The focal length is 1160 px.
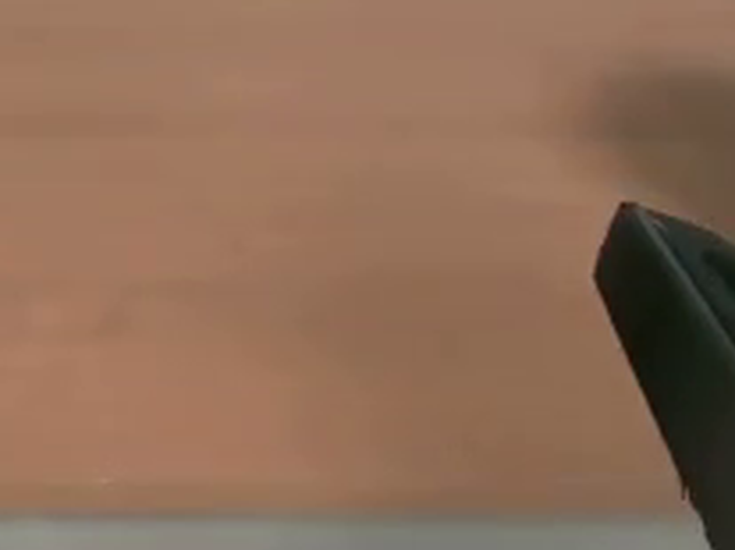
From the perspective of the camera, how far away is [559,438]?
1.549 feet

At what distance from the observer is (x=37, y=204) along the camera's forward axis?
55.6cm

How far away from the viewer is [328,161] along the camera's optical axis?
0.617 m

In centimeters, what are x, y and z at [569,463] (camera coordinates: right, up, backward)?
(7.3, -7.1, -46.3)

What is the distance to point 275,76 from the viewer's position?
689 mm

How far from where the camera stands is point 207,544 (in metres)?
0.466

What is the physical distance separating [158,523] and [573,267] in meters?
0.234

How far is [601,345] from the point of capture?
1.712ft

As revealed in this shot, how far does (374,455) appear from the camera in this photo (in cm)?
45.1

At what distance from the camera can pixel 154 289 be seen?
0.514 meters

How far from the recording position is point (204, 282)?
0.523 metres

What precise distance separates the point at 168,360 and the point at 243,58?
0.920 feet

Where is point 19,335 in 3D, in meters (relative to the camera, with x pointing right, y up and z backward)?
(-0.148, -0.026, -0.477)

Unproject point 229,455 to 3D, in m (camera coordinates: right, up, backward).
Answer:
(-0.053, -0.069, -0.439)
